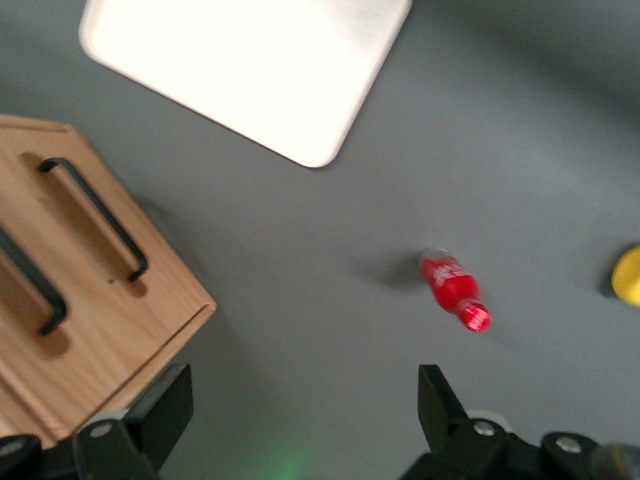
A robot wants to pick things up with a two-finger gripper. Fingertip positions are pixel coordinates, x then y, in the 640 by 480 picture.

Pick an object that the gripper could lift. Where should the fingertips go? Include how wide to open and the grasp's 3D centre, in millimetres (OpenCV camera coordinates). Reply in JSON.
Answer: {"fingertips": [[442, 319], [497, 311]], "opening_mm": 59, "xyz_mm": [156, 81, 414]}

